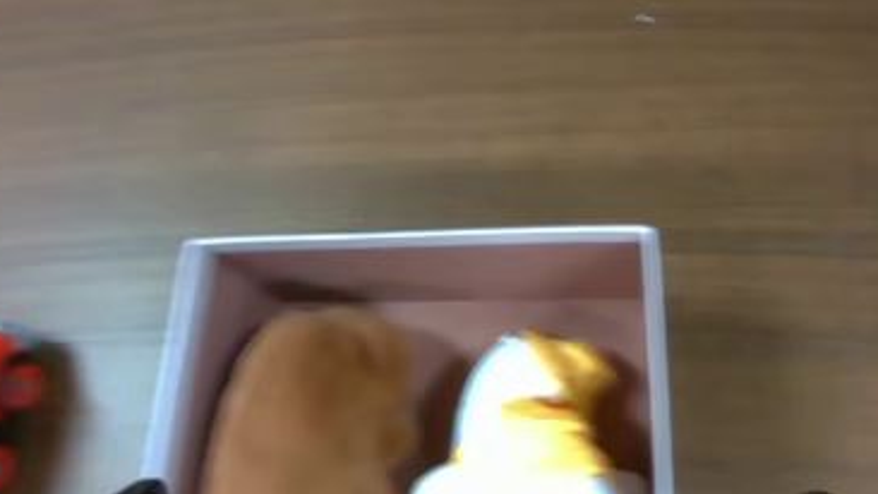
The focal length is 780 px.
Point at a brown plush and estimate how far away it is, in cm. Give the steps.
Location: (313, 437)
Opposite edges: (212, 438), (413, 438)
Apparent size = 413 - 212 = 201 px
Real size ≈ 8.0 cm
Distance from the camera = focal length * real size / apparent size = 780 * 8.0 / 201 = 31.0 cm
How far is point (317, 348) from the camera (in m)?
0.307
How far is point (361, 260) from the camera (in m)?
0.337
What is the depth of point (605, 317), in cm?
37.6
